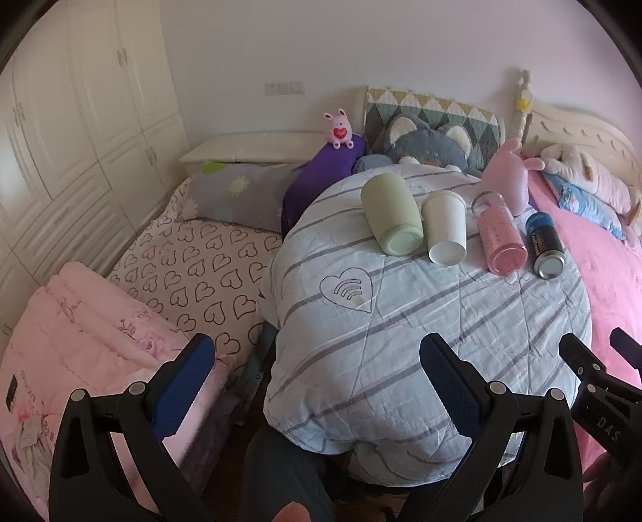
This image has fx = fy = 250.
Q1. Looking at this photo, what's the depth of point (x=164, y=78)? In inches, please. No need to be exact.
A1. In this image, the depth of point (x=164, y=78) is roughly 46 in.

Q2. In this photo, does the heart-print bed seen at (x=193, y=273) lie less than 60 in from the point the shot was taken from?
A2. Yep

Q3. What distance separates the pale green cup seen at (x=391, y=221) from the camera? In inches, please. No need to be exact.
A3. The z-distance from the camera to the pale green cup seen at (x=391, y=221) is 12 in.

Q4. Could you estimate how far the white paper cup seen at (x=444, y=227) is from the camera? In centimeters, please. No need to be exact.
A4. The range from the camera to the white paper cup seen at (x=444, y=227) is 29 cm.

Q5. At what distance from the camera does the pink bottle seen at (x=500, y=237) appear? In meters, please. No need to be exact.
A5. The pink bottle seen at (x=500, y=237) sits 0.27 m from the camera.

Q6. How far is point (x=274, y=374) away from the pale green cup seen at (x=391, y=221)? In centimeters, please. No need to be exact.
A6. The straight-line distance between point (x=274, y=374) and the pale green cup seen at (x=391, y=221) is 26 cm.

